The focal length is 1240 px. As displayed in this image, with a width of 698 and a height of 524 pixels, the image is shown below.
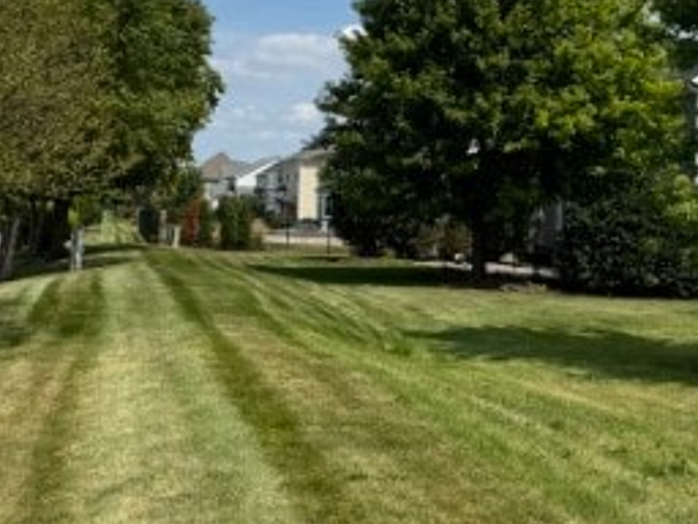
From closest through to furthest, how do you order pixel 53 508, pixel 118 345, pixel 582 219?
pixel 53 508, pixel 118 345, pixel 582 219

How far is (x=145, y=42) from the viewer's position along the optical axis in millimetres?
40741

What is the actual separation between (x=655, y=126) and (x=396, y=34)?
6.95 meters

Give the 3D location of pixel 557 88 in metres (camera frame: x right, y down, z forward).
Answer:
(5.28, -4.47, 32.67)

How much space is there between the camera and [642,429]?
12.4m

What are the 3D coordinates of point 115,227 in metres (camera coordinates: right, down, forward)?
(-13.01, -1.88, 68.09)

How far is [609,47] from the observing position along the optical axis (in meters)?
32.7

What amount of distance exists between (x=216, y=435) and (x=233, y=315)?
9827 millimetres

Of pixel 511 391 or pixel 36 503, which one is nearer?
pixel 36 503

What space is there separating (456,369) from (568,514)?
737 cm

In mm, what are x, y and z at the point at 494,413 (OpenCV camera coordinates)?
(1381, 1457, 12419)

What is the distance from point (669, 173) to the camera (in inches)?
771

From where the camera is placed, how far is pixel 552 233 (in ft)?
132

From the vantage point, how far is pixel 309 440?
11.1m

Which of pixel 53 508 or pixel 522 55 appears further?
pixel 522 55

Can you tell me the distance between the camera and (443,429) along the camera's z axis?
11.4 meters

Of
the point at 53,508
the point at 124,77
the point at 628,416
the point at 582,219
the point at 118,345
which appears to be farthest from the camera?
the point at 124,77

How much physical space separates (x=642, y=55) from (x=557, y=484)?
1013 inches

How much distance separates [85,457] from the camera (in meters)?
11.2

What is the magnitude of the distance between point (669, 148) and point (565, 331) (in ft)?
16.4

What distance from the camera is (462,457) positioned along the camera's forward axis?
34.2 feet

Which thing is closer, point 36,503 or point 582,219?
point 36,503

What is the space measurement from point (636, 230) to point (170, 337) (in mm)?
15924
